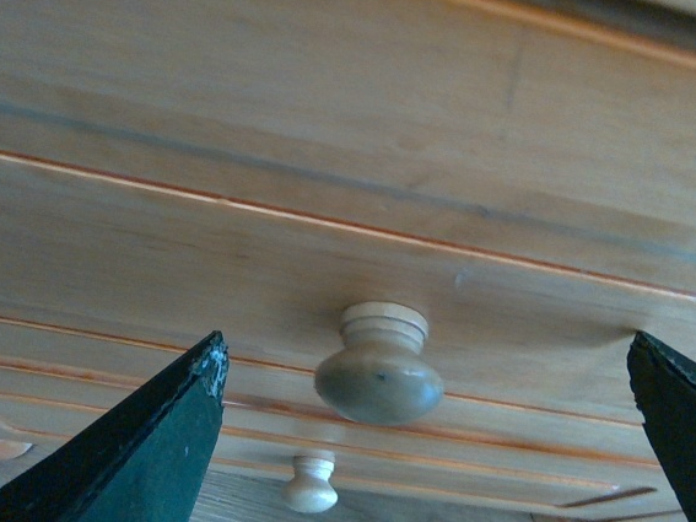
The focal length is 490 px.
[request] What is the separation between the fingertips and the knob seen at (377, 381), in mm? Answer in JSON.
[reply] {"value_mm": 18}
